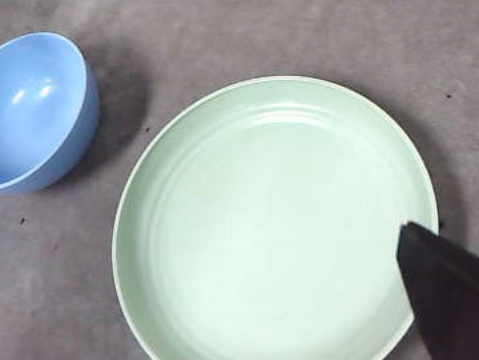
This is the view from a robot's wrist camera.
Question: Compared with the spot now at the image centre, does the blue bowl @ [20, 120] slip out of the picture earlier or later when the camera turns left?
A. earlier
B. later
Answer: B.

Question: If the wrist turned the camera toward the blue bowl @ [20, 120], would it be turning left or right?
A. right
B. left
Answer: B.

